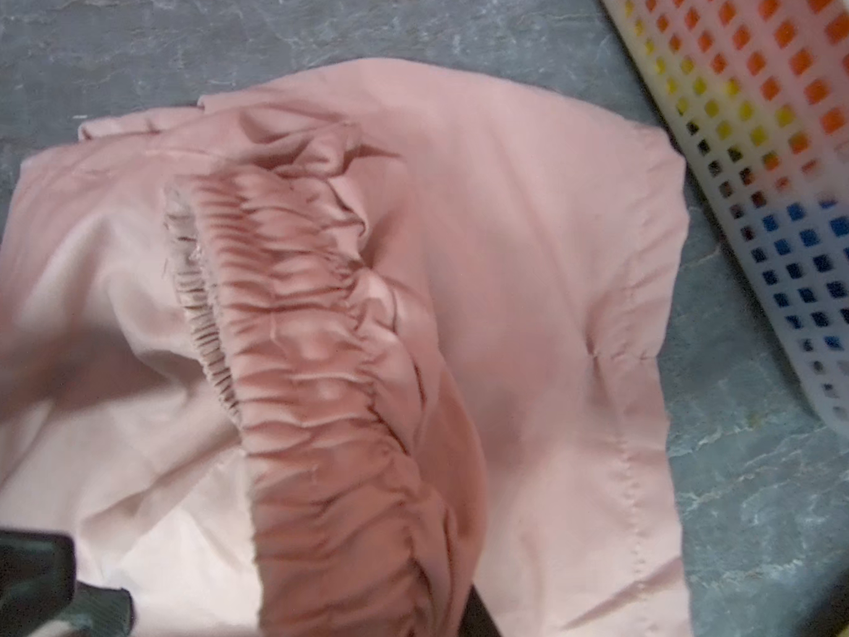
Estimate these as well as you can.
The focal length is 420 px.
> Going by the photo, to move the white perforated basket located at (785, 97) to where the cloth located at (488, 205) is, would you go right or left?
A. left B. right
A
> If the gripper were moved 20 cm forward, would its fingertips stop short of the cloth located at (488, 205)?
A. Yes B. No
B
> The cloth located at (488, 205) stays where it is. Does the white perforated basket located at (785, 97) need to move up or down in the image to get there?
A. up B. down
B
